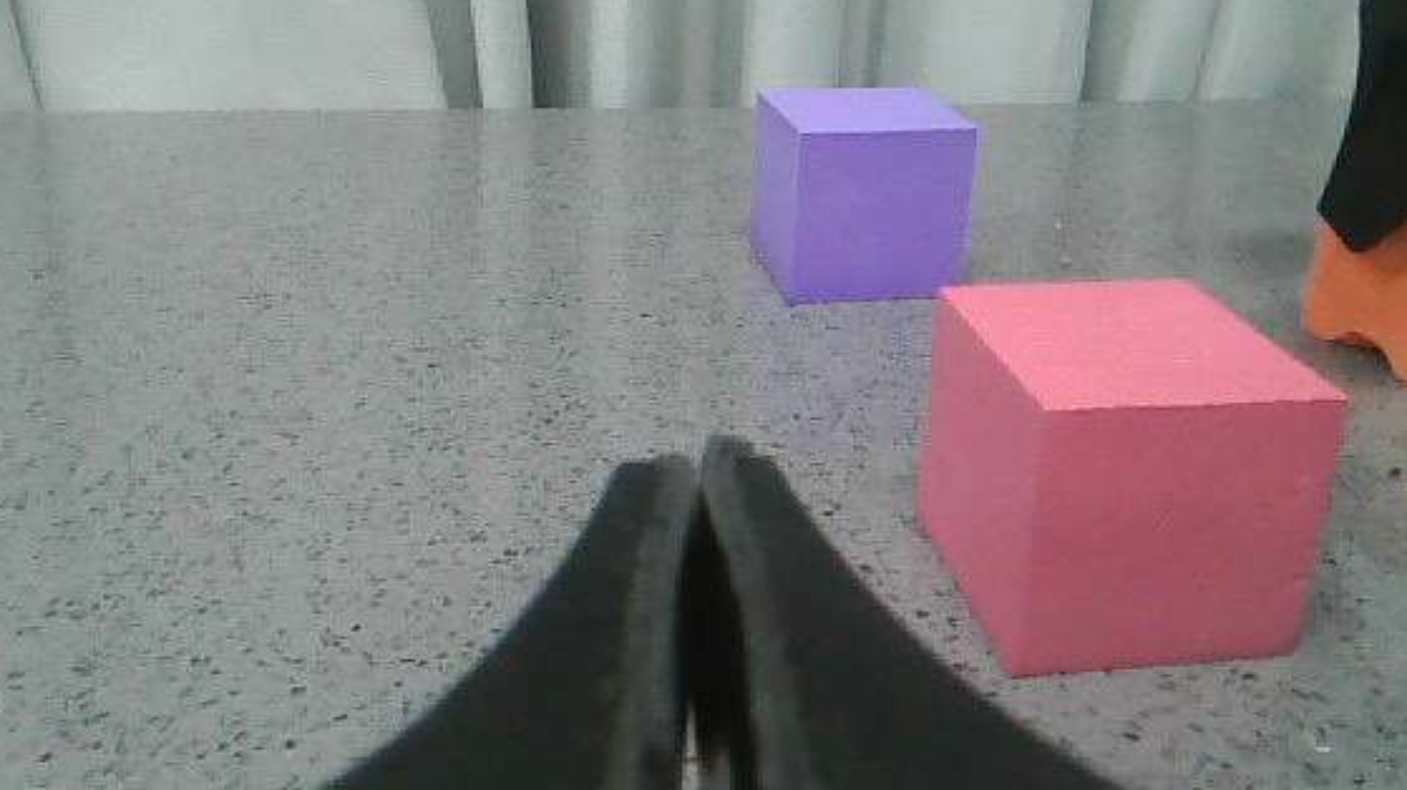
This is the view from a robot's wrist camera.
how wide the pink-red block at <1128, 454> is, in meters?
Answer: Approximately 0.086 m.
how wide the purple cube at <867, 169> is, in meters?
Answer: Approximately 0.078 m.
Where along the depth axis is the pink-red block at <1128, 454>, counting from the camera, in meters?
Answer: It's about 0.227 m away.
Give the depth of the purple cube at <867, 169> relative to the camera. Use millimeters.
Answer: About 398 mm.
